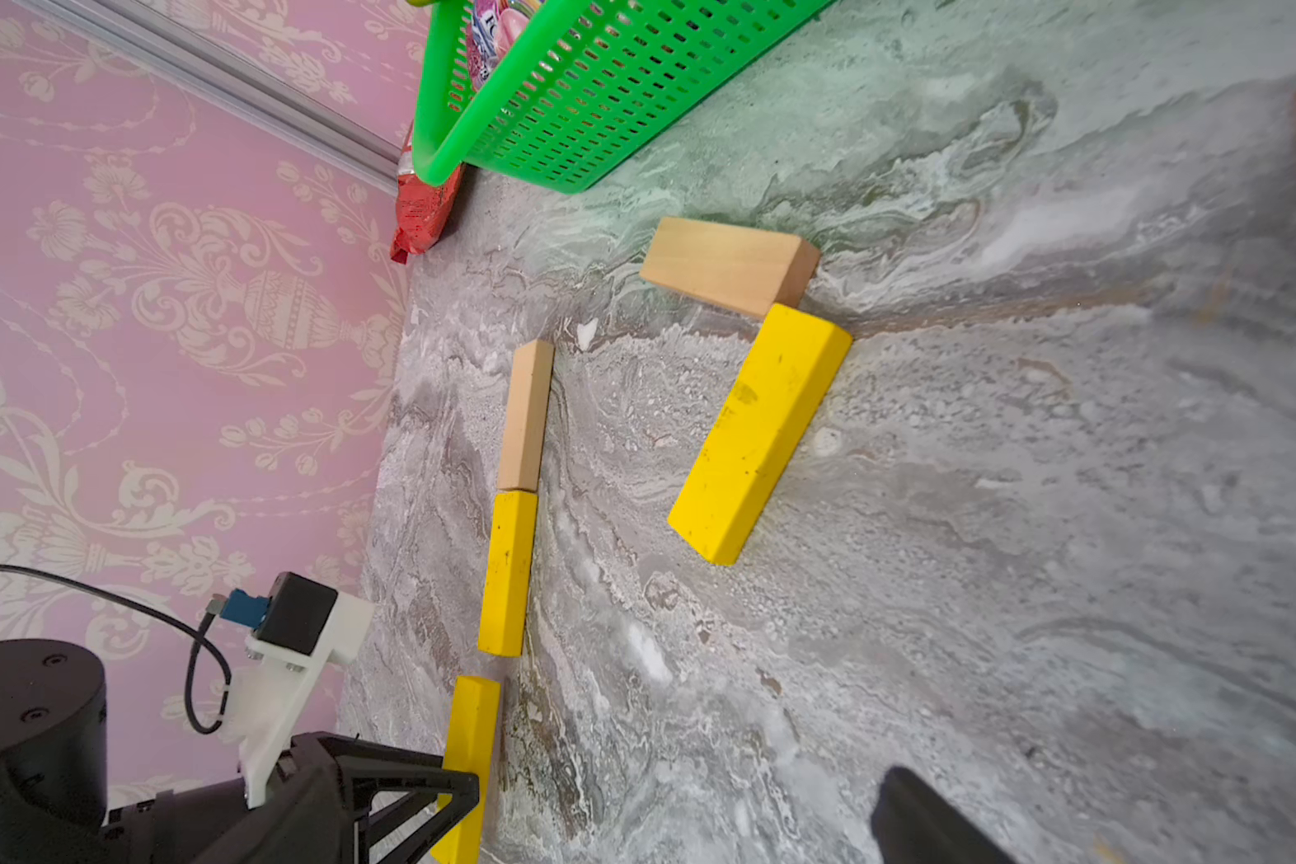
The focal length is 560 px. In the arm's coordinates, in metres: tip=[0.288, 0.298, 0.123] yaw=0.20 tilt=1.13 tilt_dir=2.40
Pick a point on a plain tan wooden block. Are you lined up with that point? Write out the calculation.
Plain tan wooden block: at (528, 416)
Going straight down, the gripper lands at: (905, 767)
Error right in the image: about -0.187 m
Error up in the image: about 0.171 m
Image right, in the arm's axes = (cos(yaw), sin(yaw)) = (cos(0.20), sin(0.20)) = (0.980, 0.199)
Image up, in the arm's axes = (-sin(yaw), cos(yaw)) = (-0.199, 0.980)
Move = error right * image right + error up * image up = -0.187 * (0.980, 0.199) + 0.171 * (-0.199, 0.980) = (-0.217, 0.130) m
New position = tip + move = (0.288, 0.298) + (-0.217, 0.130) = (0.071, 0.428) m
Distance to move = sqrt((-0.217)^2 + 0.130^2) = 0.253 m
Lined up (within 0.02 m)? 0.253 >= 0.02, so no
